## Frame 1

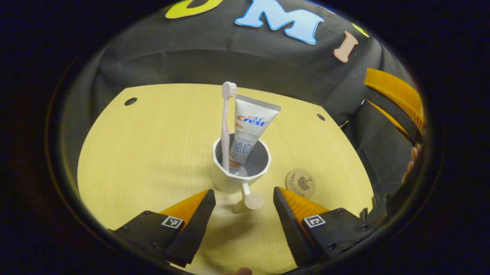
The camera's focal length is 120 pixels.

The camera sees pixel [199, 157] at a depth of 25 centimetres.
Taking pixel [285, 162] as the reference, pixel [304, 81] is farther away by 24 centimetres.
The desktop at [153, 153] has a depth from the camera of 22 centimetres.
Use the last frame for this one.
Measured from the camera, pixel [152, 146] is 23 centimetres away.
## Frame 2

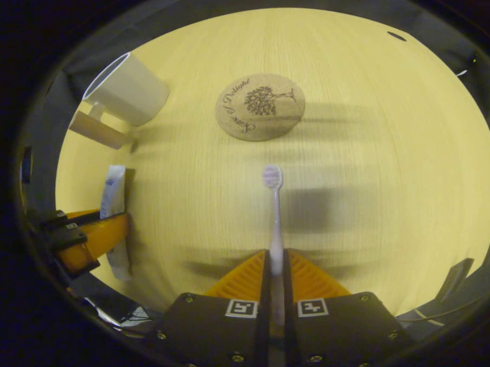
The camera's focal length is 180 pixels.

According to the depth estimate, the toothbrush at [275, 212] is 13 centimetres from the camera.
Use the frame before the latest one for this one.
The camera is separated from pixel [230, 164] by 19 centimetres.
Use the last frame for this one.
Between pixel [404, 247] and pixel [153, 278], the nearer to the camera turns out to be pixel [404, 247].
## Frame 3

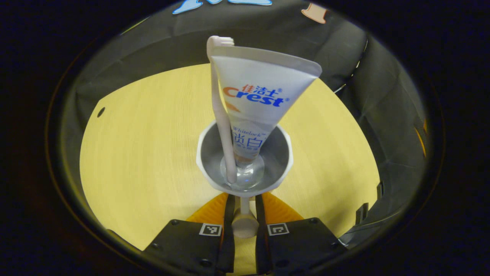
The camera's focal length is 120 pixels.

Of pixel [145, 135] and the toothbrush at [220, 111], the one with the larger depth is pixel [145, 135].
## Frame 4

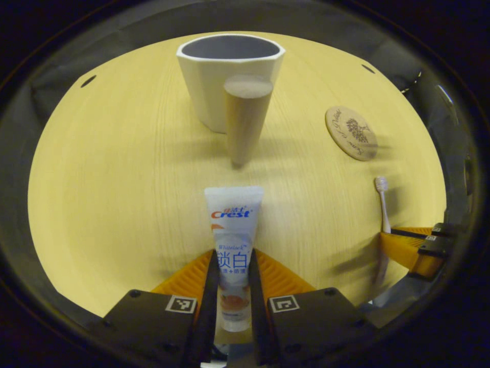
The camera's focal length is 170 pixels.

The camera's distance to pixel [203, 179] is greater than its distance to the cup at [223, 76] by 7 centimetres.
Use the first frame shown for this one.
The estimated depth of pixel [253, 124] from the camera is 13 centimetres.
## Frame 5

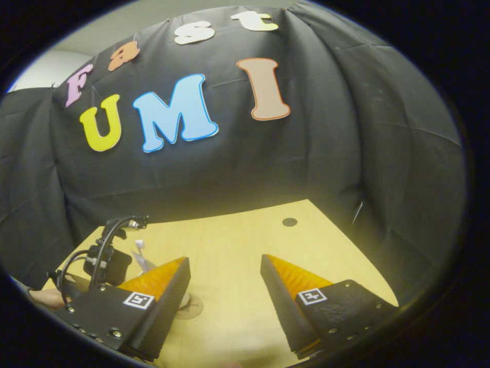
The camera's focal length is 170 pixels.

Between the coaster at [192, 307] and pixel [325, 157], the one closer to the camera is the coaster at [192, 307].
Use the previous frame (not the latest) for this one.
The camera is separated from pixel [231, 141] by 12 centimetres.
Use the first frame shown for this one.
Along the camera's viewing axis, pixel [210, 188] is 22 centimetres out.
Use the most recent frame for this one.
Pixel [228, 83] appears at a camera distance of 49 centimetres.
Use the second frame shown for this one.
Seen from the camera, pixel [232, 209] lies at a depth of 13 centimetres.
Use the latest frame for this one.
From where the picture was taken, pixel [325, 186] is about 63 centimetres away.
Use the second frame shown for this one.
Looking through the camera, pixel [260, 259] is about 11 centimetres away.
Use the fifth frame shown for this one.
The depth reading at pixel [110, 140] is 63 centimetres.
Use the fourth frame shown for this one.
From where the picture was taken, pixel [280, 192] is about 16 centimetres away.
